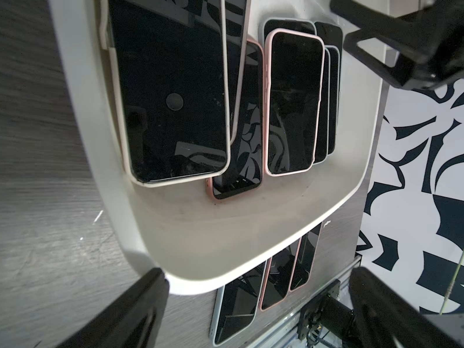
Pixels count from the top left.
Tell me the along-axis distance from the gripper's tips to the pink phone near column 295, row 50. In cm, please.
19.3 cm

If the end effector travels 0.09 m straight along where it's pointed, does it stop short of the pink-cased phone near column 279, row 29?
Yes

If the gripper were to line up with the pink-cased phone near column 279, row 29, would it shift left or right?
Right

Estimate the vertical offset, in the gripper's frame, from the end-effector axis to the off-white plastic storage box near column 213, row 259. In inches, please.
1.1 in down

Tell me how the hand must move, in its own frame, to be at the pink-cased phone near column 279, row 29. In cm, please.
2.7 cm to the right, 11.7 cm up, 18.3 cm forward

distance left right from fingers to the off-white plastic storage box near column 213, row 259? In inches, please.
1.1 in to the left

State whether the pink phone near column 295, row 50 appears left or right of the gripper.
Right

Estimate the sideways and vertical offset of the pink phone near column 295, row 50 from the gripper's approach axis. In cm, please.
4.7 cm to the right, 10.0 cm up

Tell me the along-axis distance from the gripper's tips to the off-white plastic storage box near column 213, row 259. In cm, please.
3.4 cm

